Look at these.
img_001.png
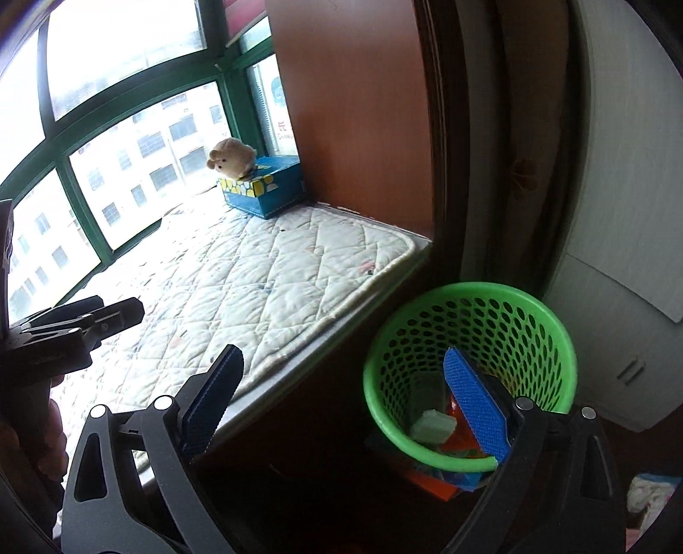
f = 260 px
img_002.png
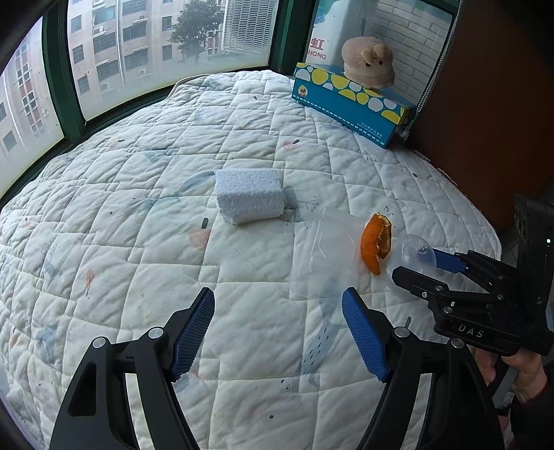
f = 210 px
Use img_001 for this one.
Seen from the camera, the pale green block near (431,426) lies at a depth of 0.33 meters.
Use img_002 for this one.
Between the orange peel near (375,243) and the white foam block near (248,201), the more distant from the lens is the white foam block.
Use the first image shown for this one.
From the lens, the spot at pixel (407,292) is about 0.38 meters away.
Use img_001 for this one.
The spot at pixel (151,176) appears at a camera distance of 0.64 meters.
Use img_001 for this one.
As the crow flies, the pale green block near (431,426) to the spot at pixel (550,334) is 0.22 meters.
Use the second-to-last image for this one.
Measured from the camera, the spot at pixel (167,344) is 0.30 meters away.
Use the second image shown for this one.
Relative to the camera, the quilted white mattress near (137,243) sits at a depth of 0.17 meters.
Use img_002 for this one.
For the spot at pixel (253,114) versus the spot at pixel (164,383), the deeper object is the spot at pixel (253,114).
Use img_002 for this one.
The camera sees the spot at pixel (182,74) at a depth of 0.38 meters.
